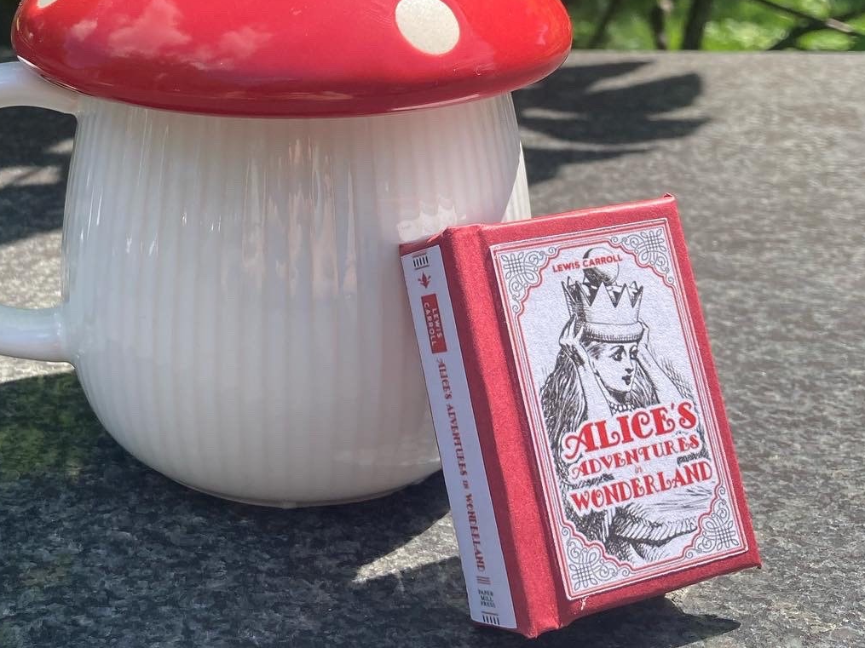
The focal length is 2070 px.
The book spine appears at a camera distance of 40.6 centimetres.
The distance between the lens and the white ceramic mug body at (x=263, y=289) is 42.3 centimetres.
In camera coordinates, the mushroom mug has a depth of 42.3 centimetres.
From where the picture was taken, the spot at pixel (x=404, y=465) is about 44.3 centimetres away.
